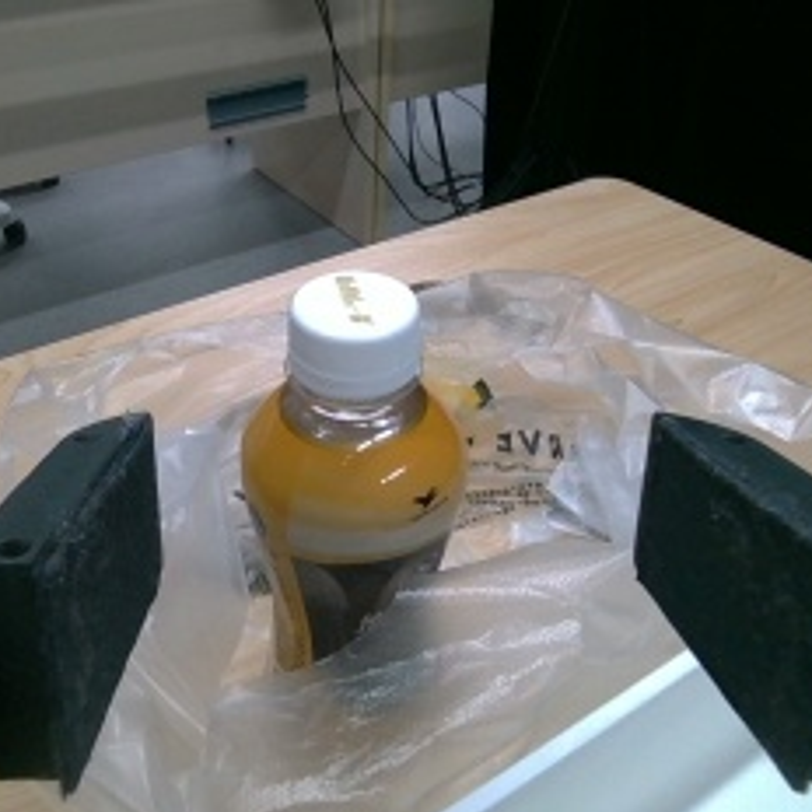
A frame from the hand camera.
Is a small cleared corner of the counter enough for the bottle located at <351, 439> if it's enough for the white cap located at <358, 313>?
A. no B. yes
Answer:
A. no
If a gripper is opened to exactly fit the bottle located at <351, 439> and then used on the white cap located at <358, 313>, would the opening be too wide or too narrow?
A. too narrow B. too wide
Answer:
B. too wide
